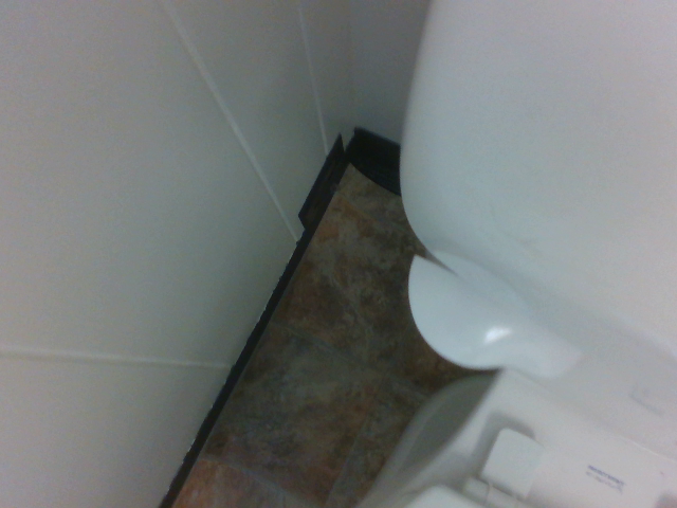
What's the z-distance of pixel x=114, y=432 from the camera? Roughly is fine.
557 millimetres
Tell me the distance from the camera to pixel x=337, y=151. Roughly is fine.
850 millimetres
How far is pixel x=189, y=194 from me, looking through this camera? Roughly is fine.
479 millimetres
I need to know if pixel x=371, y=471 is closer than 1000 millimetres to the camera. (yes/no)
Yes
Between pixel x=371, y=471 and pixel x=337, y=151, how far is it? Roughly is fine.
427 millimetres
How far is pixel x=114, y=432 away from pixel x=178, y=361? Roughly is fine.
100 millimetres
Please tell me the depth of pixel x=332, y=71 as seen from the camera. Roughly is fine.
676 millimetres
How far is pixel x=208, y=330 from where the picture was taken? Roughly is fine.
686 millimetres
